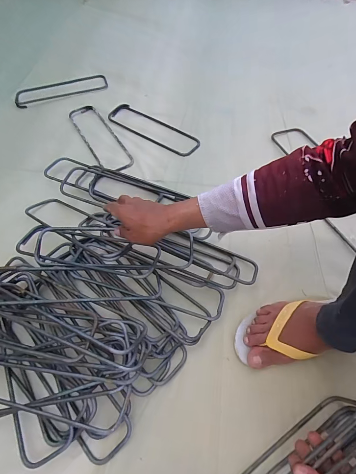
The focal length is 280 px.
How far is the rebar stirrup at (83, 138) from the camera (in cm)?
78.3
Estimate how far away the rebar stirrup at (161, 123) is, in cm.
79.4
